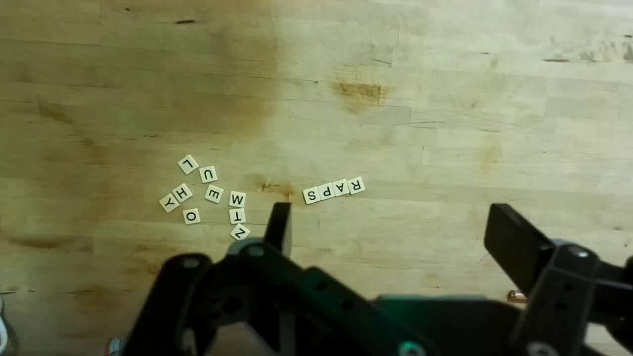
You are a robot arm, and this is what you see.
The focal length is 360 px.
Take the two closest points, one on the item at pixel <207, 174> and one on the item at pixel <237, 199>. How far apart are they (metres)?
0.024
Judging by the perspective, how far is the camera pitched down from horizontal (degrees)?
81
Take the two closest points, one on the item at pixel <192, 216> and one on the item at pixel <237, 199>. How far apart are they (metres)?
0.042
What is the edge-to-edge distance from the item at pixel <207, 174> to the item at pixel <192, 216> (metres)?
0.035
